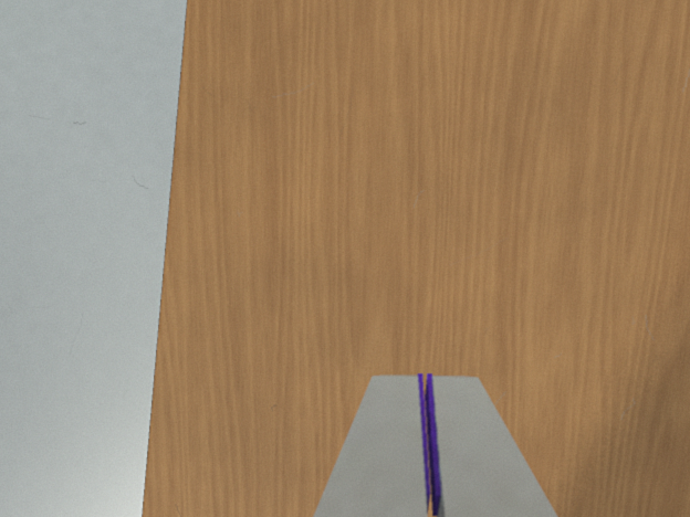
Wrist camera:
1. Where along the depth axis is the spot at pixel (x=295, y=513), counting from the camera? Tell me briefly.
Looks like 27.5 centimeters.
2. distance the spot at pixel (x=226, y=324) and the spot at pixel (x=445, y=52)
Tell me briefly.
12.8 centimeters or so.
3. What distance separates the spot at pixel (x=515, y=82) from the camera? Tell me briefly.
21.9 centimeters.
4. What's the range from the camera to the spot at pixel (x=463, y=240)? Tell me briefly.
It's about 23.5 centimeters away.
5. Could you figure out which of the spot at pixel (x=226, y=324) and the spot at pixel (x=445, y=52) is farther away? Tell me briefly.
That would be the spot at pixel (x=226, y=324).
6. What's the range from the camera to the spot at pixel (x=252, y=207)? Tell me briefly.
Approximately 24.7 centimeters.
